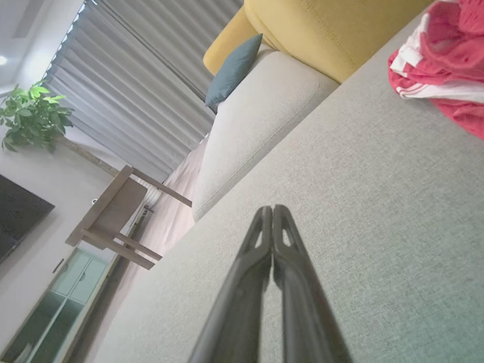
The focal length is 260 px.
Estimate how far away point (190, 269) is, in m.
0.403
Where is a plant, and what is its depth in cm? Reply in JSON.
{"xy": [31, 114], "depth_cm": 281.6}
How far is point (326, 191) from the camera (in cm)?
26.8
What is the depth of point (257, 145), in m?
0.677
